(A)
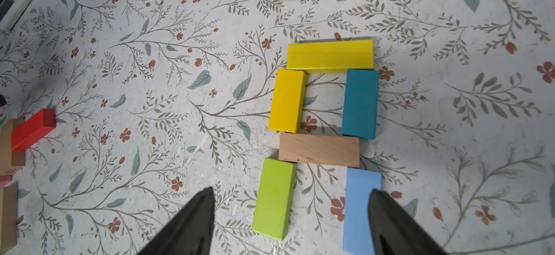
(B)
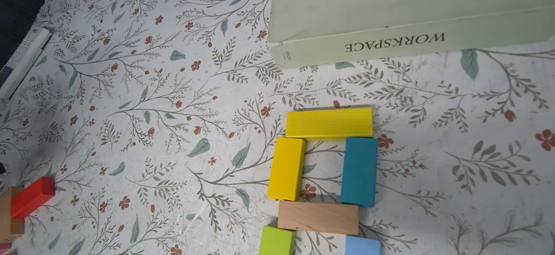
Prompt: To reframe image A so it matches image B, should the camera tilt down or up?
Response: up

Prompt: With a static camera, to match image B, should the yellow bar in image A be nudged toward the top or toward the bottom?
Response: toward the bottom

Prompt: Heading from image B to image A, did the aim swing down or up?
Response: down

